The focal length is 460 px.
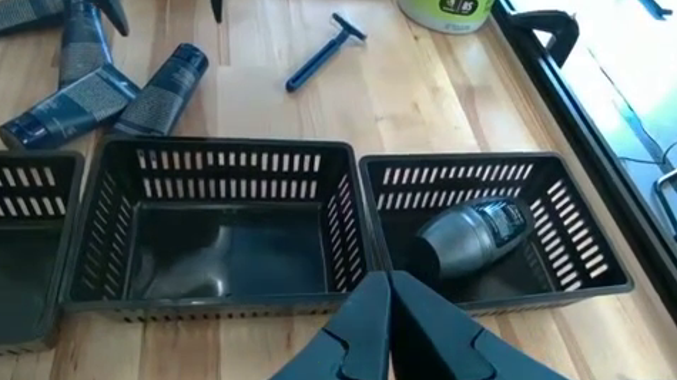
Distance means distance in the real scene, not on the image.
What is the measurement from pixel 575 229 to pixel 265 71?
11.14 inches

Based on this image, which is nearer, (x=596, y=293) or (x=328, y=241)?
(x=596, y=293)

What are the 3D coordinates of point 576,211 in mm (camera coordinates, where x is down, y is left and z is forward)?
(15, -165, 314)

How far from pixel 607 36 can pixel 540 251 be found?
8.169 ft

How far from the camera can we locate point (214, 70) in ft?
1.337

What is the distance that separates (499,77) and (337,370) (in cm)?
46.2

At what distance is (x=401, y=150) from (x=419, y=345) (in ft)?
1.041

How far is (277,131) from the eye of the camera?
0.374 metres

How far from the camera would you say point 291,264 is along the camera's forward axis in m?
0.300

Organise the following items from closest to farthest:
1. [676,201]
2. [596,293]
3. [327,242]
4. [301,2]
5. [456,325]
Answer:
[456,325] → [596,293] → [327,242] → [301,2] → [676,201]

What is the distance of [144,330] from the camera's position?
26.2 cm

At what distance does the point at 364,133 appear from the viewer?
1.276 feet

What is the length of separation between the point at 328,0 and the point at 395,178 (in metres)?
0.278

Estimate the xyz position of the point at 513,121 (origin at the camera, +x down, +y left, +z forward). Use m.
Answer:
(-0.064, -0.165, 0.432)

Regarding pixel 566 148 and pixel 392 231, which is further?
pixel 566 148

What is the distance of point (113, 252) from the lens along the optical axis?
0.268m

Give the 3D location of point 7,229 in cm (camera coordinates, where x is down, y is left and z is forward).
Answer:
(2.5, 20.2, 28.4)

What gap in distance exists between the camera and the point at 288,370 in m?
0.061

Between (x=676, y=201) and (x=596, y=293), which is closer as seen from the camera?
(x=596, y=293)

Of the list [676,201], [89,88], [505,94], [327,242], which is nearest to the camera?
[327,242]

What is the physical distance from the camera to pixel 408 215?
33.9 cm

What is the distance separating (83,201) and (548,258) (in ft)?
0.991

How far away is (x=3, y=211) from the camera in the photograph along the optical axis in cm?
28.0
